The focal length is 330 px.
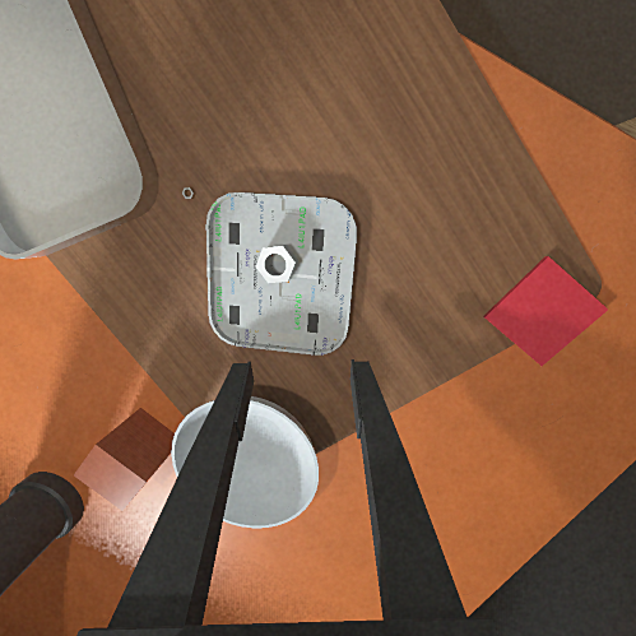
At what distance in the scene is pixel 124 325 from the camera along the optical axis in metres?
0.363

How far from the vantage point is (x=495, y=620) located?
50.3 cm

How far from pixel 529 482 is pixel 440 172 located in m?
0.326

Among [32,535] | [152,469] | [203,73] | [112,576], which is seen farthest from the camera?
[112,576]

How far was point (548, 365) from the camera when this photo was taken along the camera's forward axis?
0.312 m

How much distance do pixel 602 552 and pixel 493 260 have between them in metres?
0.420

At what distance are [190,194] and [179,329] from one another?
13.8 centimetres

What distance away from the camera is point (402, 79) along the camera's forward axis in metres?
0.264

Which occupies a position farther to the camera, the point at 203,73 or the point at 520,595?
the point at 520,595

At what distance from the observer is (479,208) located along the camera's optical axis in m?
0.283

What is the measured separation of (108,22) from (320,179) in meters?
0.223

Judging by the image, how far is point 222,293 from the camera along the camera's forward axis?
1.096ft

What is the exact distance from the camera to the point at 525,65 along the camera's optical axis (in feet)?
2.209

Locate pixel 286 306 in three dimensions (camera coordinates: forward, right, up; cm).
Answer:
(32.8, -3.1, 1.2)

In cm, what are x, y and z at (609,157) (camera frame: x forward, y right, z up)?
(26.0, 23.3, 12.9)

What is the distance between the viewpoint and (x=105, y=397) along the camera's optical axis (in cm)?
39.4
